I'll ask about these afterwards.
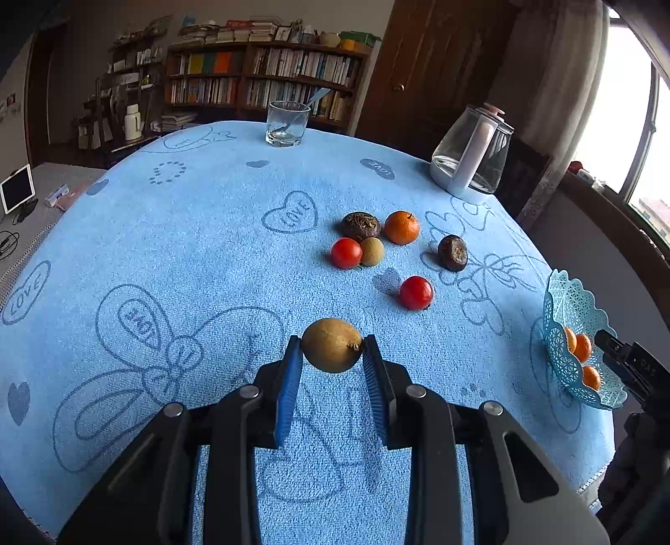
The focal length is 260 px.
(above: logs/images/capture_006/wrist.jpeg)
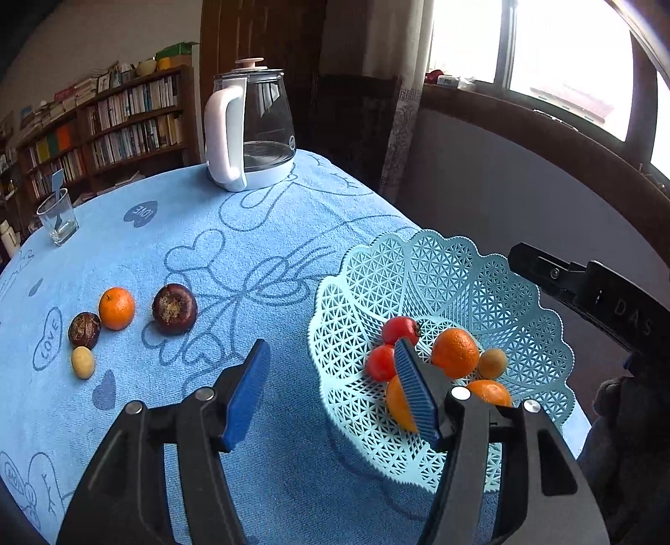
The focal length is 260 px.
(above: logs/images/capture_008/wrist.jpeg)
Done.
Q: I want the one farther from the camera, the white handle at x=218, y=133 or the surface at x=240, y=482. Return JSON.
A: {"value": "white handle at x=218, y=133"}
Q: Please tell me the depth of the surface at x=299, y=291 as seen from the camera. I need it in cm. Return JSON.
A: {"value_cm": 23.4}
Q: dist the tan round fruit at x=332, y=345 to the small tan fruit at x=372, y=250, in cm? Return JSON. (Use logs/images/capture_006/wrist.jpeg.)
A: {"value_cm": 14.3}
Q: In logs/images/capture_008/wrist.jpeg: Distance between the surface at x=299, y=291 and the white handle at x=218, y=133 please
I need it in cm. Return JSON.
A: {"value_cm": 21.4}
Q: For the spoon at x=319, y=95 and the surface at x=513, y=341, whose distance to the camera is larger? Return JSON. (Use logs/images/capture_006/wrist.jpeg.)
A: {"value": "spoon at x=319, y=95"}
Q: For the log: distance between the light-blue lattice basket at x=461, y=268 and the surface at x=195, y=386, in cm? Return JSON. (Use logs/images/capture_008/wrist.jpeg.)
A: {"value_cm": 25.3}
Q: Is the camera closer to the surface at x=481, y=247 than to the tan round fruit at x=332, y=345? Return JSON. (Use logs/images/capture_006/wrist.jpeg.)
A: {"value": false}
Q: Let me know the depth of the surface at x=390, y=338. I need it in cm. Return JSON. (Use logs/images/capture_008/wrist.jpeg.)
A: {"value_cm": 18.5}
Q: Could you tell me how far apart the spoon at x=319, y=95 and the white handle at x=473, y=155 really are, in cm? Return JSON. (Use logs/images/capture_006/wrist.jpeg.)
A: {"value_cm": 27.2}
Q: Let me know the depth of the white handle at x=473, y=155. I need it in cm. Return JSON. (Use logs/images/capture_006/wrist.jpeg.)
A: {"value_cm": 34.5}
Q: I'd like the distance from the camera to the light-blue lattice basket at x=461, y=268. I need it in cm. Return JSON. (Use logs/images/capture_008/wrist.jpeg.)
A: {"value_cm": 22.8}
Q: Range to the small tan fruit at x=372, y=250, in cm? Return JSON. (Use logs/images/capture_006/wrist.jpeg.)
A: {"value_cm": 23.6}
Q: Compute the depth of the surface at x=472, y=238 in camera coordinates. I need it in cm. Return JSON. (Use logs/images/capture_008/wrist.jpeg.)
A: {"value_cm": 77.4}
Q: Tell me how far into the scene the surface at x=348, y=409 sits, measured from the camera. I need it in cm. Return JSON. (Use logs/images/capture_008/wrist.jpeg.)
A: {"value_cm": 13.6}
